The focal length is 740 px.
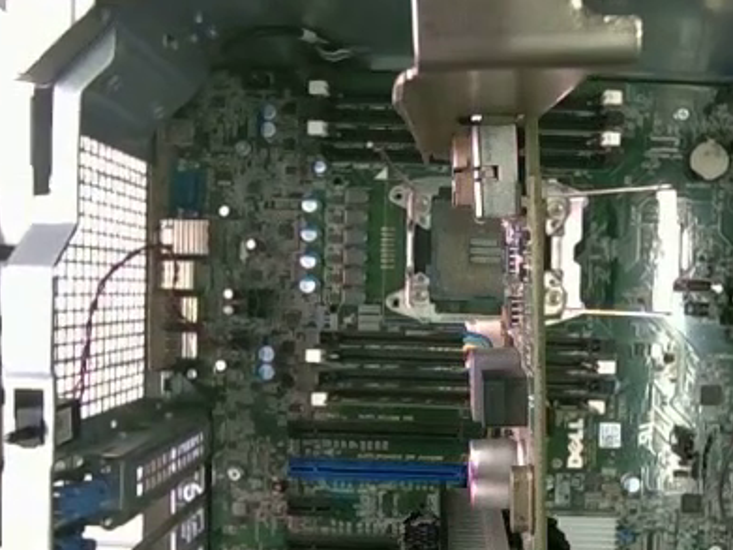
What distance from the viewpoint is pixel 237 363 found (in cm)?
39.6

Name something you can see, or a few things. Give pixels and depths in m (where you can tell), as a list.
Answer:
- gpu [533, 372]
- processor socket [435, 243]: 0.383 m
- green motherboard [321, 336]: 0.381 m

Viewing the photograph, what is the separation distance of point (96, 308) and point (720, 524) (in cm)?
32.2

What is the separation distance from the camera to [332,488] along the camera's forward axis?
0.388 meters

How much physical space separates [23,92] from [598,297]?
0.881 ft

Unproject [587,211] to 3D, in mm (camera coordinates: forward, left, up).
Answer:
(373, -114, 33)

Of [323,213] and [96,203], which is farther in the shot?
[323,213]

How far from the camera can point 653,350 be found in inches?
14.56

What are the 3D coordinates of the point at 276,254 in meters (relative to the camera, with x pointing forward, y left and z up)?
(0.395, 0.046, 0.010)

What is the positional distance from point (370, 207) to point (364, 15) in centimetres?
10.8

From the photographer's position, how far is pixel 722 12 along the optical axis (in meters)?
0.268

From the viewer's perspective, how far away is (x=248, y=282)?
0.397 m

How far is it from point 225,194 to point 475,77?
313mm

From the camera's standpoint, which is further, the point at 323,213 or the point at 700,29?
the point at 323,213

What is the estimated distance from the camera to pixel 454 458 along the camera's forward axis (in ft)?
1.247

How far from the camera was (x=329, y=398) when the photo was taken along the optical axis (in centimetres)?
37.3

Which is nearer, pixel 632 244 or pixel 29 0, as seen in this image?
pixel 29 0

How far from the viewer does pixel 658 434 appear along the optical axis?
1.210 feet
